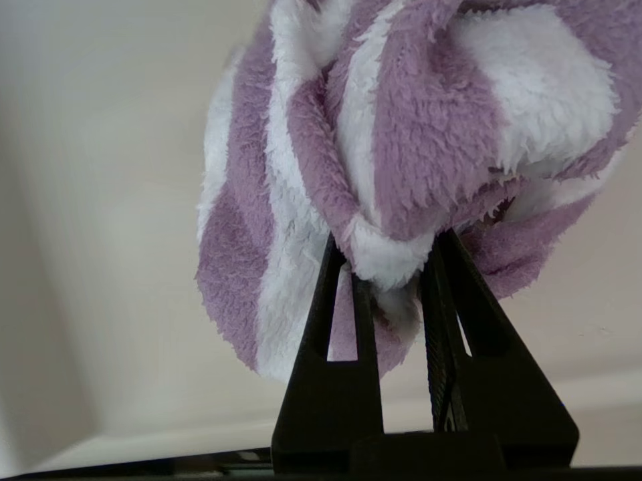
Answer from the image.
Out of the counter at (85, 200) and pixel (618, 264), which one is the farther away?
The counter at (85, 200)
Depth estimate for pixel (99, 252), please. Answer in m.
~0.277 metres
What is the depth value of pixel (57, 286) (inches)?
~11.4 inches
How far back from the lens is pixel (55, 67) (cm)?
~26.6 centimetres
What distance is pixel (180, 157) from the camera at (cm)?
~24.6 centimetres
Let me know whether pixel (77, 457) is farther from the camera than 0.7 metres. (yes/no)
No
